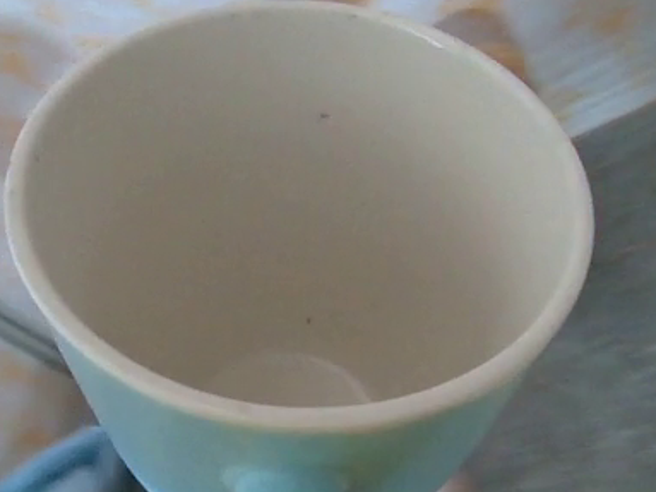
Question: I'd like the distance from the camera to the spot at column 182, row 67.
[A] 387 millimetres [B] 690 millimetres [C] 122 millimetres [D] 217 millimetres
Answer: C

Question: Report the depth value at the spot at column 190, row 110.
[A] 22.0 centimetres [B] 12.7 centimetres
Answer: B

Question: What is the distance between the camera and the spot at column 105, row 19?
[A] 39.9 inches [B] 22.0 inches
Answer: B

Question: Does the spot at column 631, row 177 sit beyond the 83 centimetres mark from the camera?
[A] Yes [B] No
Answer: B

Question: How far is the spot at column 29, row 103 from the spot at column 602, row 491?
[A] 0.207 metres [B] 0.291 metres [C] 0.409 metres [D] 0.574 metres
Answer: D

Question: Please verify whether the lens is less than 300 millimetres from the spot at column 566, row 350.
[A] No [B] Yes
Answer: A

